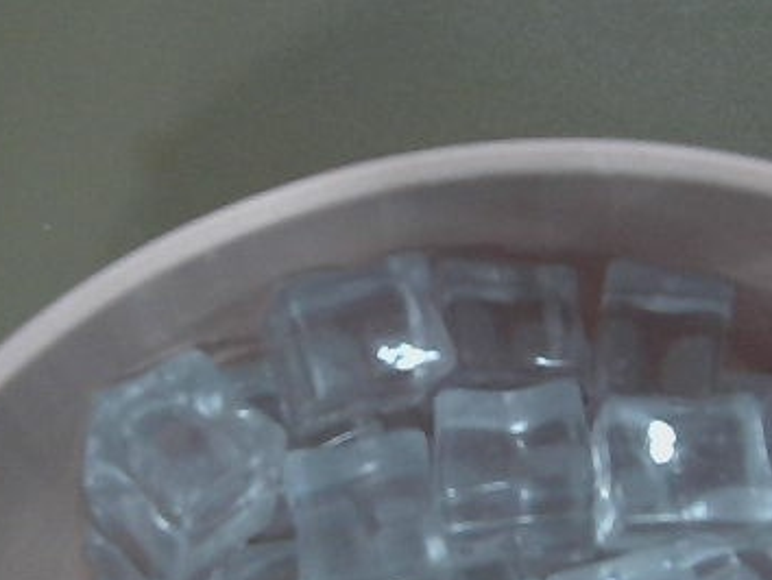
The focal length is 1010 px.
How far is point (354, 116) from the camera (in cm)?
20.8
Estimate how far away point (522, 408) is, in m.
0.159
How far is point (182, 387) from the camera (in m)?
0.153
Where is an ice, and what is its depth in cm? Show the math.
Pixel: (184, 461)
Edges: (125, 382), (233, 543)
Span in pixels = √((233 − 125)² + (543 − 382)²) = 194 px
Actual span ≈ 3.0 cm
Distance from the camera = focal length × actual span / span in pixels = 1010 × 3.0 / 194 = 15.6 cm
